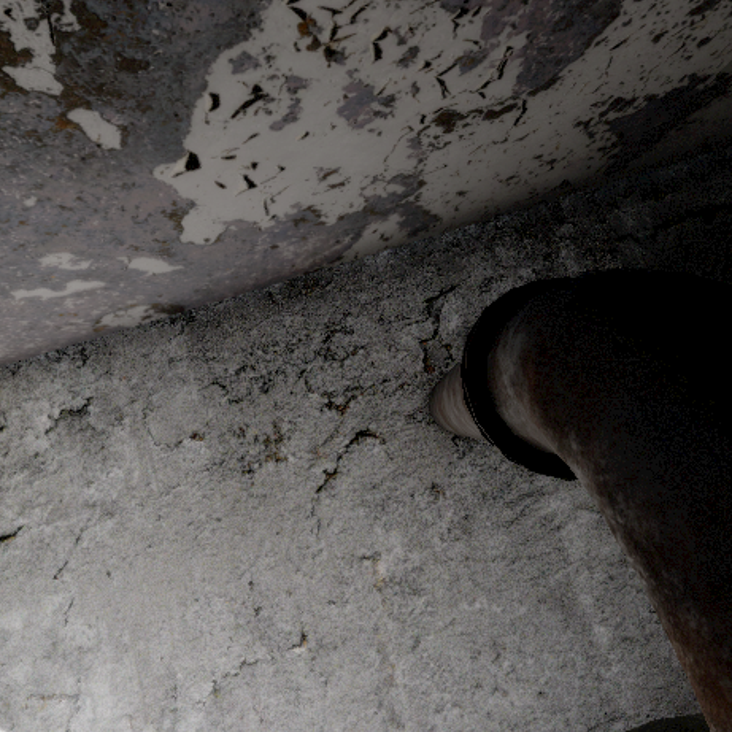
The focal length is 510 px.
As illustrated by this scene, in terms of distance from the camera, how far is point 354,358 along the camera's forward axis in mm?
5202

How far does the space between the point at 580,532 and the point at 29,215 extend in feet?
16.6

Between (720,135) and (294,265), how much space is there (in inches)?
169

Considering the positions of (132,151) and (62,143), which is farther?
(132,151)

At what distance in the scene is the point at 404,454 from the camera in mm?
5075

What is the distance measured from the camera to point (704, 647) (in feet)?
2.85

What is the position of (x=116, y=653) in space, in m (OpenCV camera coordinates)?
(-2.40, 2.73, 5.03)

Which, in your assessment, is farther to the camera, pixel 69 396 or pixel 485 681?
pixel 69 396

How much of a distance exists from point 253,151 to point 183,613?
4.35 meters

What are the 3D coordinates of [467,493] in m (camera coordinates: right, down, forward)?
(0.97, 1.20, 5.00)

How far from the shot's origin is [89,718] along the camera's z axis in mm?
4985

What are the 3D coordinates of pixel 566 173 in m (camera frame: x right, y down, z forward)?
(1.86, -1.80, 4.65)

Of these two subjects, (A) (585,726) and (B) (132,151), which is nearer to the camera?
(B) (132,151)

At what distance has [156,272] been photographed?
4178 millimetres

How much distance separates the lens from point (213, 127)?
2.59m

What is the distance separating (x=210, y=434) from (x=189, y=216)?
2.50 metres

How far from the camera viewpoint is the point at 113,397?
209 inches

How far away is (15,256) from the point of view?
328 centimetres

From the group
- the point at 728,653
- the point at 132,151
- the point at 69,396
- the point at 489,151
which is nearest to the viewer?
the point at 728,653

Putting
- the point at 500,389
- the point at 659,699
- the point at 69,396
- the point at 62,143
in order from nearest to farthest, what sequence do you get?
the point at 500,389 → the point at 62,143 → the point at 659,699 → the point at 69,396

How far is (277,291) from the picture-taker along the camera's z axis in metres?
5.32

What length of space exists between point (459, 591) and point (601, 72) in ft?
14.4

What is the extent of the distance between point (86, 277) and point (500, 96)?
3.29 meters
